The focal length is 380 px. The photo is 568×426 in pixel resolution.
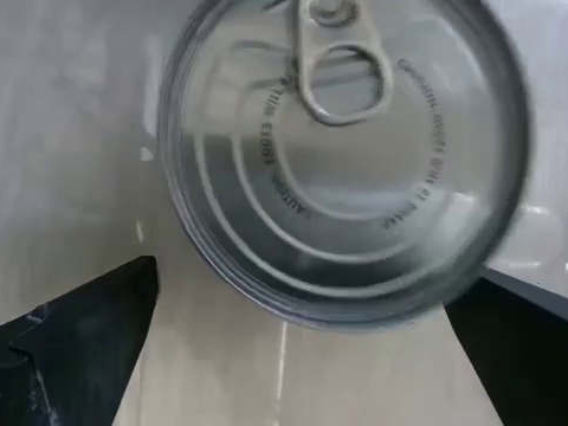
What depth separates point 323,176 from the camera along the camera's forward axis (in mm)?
88

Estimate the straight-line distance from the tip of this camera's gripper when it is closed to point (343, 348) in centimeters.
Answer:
2.9

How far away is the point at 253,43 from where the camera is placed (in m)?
0.09

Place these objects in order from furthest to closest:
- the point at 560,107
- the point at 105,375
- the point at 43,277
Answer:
the point at 560,107, the point at 43,277, the point at 105,375

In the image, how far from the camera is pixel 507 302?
84 millimetres

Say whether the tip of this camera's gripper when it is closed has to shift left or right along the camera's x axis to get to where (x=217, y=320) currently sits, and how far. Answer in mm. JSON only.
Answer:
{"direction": "left", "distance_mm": 26}

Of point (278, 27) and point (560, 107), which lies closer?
point (278, 27)

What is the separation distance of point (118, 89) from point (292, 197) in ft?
0.20

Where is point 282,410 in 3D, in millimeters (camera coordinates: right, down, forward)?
(-1, 61, 118)

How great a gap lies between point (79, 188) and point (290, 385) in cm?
8.5

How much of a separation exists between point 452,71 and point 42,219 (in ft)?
0.37

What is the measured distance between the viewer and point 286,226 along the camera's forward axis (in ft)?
0.28

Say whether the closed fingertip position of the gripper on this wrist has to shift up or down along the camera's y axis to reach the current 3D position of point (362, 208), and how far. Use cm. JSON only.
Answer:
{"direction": "up", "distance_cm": 2.0}

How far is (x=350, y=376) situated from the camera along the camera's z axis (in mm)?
122

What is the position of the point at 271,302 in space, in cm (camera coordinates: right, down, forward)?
(-0.3, 1.9, 8.3)

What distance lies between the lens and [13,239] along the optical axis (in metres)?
0.10

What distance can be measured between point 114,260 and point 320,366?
0.07 meters

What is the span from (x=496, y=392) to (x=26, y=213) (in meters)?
0.13

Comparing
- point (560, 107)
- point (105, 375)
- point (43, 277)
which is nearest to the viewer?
point (105, 375)

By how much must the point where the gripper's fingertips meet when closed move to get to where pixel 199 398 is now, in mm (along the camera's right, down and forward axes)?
(-32, 36, 3)

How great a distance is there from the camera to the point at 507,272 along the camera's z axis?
133 mm

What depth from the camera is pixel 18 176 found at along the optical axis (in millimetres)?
101

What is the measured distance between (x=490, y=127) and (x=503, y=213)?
2.0 cm

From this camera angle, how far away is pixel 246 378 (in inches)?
4.54

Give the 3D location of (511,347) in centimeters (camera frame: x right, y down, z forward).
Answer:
(4.8, 2.9, 8.3)

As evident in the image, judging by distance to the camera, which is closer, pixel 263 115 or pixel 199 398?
pixel 263 115
